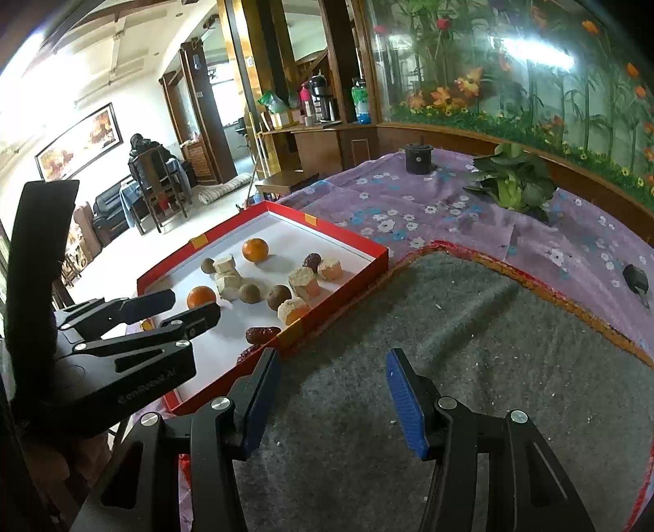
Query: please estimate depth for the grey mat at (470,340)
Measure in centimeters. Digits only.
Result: 19.1
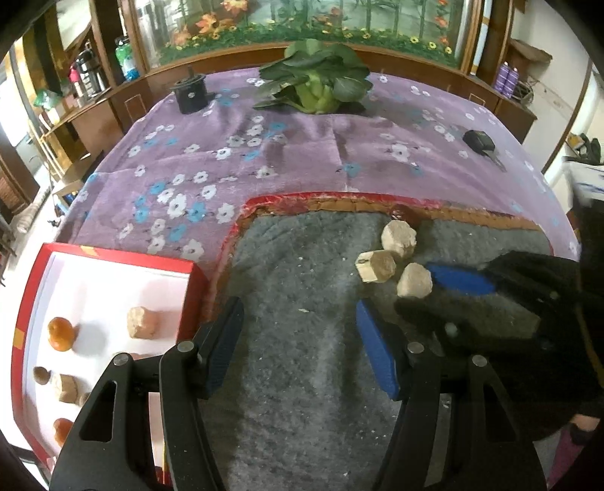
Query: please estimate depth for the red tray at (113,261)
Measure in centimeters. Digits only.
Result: 16.6
